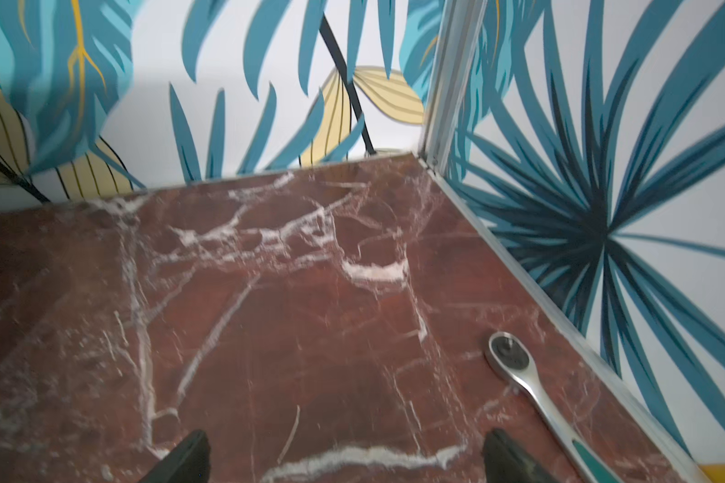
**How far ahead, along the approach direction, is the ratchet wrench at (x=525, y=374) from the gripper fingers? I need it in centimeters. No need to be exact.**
about 10 cm

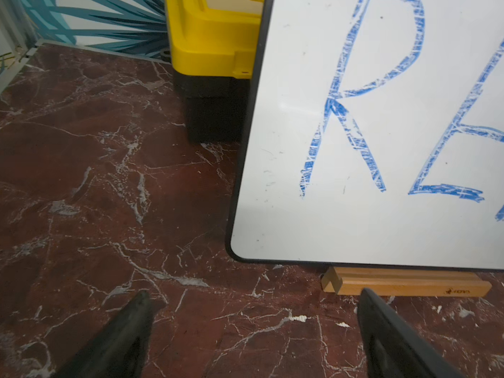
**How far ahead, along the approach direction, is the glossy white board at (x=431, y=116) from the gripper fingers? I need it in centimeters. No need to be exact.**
about 13 cm

